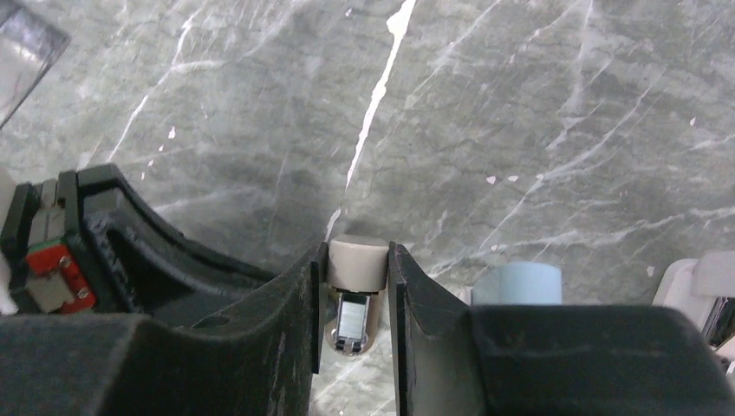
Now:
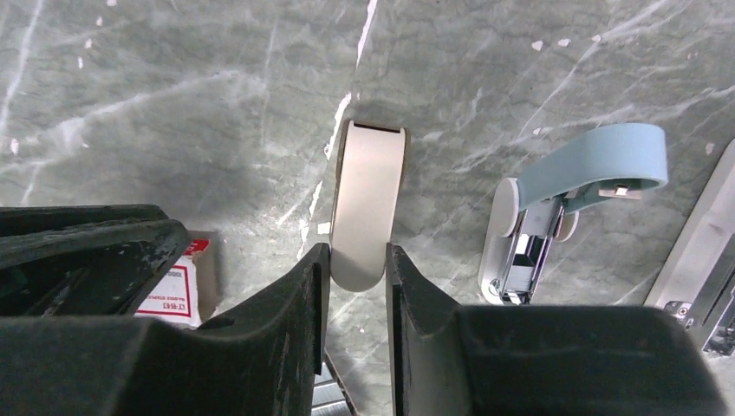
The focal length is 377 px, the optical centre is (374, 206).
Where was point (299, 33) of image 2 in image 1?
[303, 162]
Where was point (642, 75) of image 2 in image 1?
[582, 207]
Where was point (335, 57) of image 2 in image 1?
[330, 181]
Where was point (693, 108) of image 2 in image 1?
[631, 236]
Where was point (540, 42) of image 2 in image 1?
[493, 177]
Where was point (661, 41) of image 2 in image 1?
[595, 181]
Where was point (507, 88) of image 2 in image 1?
[467, 212]
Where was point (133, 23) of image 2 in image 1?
[184, 150]
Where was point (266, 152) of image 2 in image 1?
[271, 251]
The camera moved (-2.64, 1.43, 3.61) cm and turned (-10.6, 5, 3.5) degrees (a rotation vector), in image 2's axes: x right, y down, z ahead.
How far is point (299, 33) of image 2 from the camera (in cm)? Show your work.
In image 1: (303, 162)
Lens distortion: small
Without the rotation = (303, 162) rotated by (10.6, -5, -3.5) degrees = (260, 93)
Disparity in y = 93 - 33 = 60 px
Pixels from centre = 93 - 206 = -113 px
Depth = (focal length * move down - pixels from centre * move ahead) / disparity = (377 * 1.43 - (-113) * 3.61) / 60 = (539.11 - (-407.93)) / 60 = 947.04 / 60 = 15.8 cm
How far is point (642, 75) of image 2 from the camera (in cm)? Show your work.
In image 1: (582, 207)
Lens distortion: small
Without the rotation = (582, 207) rotated by (10.6, -5, -3.5) degrees = (542, 126)
Disparity in x = 542 - 642 = -100 px
Pixels from centre = 542 - 374 = 168 px
Depth = (focal length * move right - pixels from centre * move ahead) / disparity = (377 * (-2.64) - 168 * 3.61) / (-100) = (-995.28 - 606.48) / (-100) = -1601.76 / (-100) = 16.0 cm
